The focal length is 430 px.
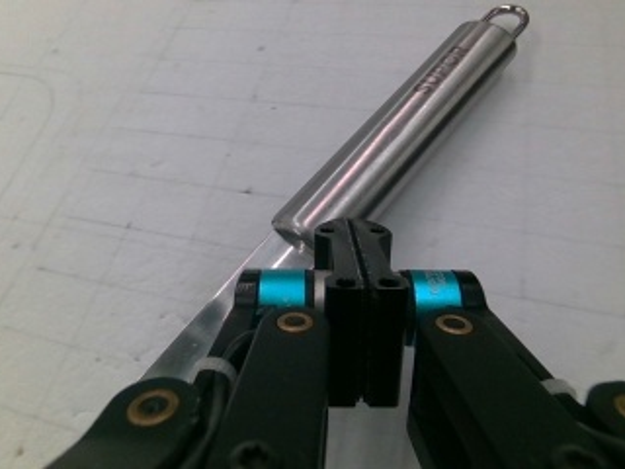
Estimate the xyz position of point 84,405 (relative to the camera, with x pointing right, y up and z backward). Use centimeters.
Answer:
(-6.1, -4.6, -11.2)

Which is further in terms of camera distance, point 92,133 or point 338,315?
point 92,133

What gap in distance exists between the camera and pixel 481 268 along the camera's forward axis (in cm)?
11.5

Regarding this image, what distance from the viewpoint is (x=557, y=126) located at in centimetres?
13.4

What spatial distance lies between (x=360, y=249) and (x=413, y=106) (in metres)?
0.064

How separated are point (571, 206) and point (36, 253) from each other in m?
0.167

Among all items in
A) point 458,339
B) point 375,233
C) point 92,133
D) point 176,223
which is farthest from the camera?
point 92,133

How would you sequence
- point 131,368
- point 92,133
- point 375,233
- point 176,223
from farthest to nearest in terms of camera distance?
point 92,133, point 176,223, point 131,368, point 375,233

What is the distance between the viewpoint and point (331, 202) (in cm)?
10.2

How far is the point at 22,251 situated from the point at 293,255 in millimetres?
99

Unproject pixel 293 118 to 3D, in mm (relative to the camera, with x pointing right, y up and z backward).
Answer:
(-7, 41, -151)

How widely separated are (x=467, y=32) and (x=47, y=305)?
162mm

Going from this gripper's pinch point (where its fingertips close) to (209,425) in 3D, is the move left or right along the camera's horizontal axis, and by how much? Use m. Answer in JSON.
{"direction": "left", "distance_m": 0.021}

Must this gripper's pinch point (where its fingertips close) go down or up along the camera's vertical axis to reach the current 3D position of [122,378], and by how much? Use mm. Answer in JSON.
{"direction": "down", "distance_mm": 32}

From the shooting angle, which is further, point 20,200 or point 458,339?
point 20,200

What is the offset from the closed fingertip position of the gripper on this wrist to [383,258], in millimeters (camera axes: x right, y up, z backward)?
(6, 3, 32)

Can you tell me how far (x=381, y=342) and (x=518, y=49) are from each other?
13.1 cm

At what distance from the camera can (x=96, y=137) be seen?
0.526ft

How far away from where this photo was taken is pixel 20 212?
14.8 cm

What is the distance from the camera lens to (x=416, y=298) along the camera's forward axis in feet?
0.253

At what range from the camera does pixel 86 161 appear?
6.11 inches

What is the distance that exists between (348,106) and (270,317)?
0.102 m

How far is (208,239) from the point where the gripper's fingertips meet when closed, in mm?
45

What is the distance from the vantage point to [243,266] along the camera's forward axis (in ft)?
0.392

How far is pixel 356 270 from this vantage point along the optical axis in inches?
3.11

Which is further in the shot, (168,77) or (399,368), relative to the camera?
(168,77)

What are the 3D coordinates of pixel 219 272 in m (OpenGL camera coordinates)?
(-0.028, -0.011, -0.126)
